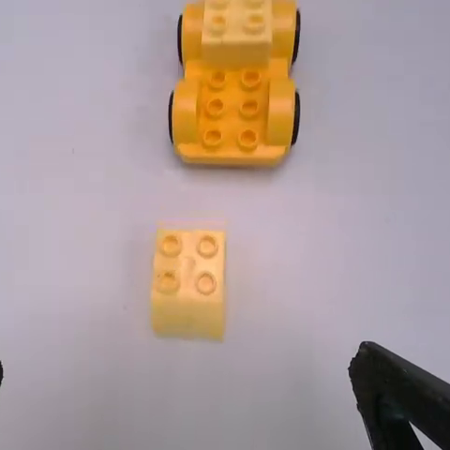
The yellow block is located 2.4 inches from the end effector's fingertips.
